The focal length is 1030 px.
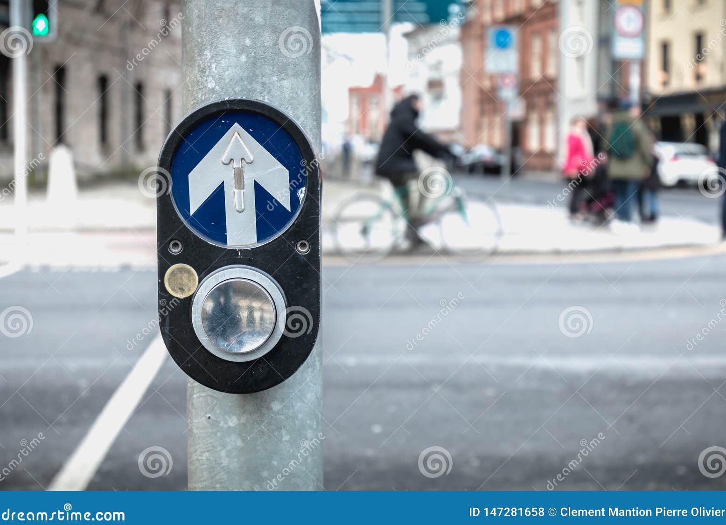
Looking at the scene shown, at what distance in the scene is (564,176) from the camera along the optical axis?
56.6 feet

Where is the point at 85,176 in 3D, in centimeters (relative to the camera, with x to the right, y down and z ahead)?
(-754, -235, 2802)

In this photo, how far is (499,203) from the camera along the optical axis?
2468 cm

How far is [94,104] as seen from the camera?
28586 millimetres

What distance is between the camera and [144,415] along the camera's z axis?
5.08 m

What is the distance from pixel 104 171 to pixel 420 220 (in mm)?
19524

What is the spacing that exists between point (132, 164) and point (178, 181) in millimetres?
32338

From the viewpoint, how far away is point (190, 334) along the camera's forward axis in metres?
1.50

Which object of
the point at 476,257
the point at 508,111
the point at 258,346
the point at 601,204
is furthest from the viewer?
the point at 508,111

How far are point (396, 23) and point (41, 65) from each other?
8.99 meters

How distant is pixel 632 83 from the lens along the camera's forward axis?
1715 centimetres

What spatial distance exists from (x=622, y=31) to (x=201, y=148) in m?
15.8

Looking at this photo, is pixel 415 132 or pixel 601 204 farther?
pixel 601 204

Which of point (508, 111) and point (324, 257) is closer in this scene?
point (324, 257)

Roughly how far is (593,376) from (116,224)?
10.9 m

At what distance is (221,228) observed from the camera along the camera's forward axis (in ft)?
4.96

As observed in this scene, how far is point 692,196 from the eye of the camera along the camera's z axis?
27.9m

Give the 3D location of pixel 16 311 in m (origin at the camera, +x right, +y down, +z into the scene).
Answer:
(-2.80, 0.40, 8.34)

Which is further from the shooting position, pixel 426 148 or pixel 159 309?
pixel 426 148

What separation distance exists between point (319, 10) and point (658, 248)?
469 inches

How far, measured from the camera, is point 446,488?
395cm

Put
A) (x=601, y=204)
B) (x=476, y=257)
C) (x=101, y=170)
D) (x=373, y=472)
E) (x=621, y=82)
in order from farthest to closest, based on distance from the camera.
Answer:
(x=621, y=82)
(x=101, y=170)
(x=601, y=204)
(x=476, y=257)
(x=373, y=472)

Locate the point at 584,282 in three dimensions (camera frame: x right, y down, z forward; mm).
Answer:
(2130, 195, 9900)
